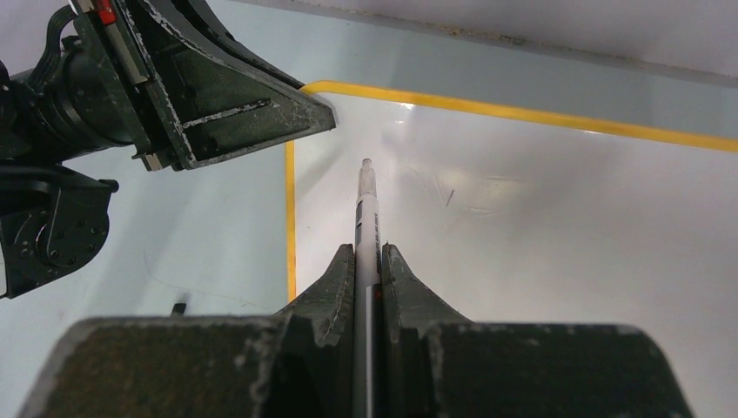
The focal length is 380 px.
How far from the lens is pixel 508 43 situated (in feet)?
1.636

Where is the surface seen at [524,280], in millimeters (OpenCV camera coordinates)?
(98, 45, 240)

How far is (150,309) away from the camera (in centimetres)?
40.3

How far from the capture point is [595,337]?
3.3cm

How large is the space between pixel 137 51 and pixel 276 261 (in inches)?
10.36

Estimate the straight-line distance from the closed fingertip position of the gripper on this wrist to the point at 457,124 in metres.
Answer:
0.095

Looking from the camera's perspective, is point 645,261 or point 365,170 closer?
point 365,170

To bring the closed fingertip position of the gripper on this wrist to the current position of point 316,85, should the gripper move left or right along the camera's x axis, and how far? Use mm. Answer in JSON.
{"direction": "left", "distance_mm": 31}

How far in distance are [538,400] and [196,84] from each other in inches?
8.55

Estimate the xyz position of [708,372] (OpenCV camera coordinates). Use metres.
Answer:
(0.225, 0.108, 0.248)

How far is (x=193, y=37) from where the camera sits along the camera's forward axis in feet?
0.622

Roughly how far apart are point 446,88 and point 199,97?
0.340 meters

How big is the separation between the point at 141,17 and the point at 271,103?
72mm

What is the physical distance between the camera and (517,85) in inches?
18.19

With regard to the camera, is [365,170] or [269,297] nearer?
[365,170]

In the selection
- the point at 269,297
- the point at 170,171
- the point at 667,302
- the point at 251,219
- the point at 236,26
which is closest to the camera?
the point at 667,302

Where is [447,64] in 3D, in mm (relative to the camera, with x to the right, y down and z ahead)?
(98, -189, 484)

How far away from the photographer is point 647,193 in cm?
20.1

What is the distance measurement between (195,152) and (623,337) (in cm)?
21.6

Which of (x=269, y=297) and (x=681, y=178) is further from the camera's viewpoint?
(x=269, y=297)

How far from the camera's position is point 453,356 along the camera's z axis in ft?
0.111

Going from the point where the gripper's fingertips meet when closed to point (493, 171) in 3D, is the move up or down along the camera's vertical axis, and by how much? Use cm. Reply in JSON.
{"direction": "up", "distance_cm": 3.9}

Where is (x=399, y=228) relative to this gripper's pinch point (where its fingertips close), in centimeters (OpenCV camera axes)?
(1.8, -0.6, 9.0)

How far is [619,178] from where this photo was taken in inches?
7.88

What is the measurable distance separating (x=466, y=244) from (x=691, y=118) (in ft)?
1.271

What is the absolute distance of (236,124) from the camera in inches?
8.20

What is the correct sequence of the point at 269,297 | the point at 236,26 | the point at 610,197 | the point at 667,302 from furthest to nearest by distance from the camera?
the point at 236,26
the point at 269,297
the point at 667,302
the point at 610,197
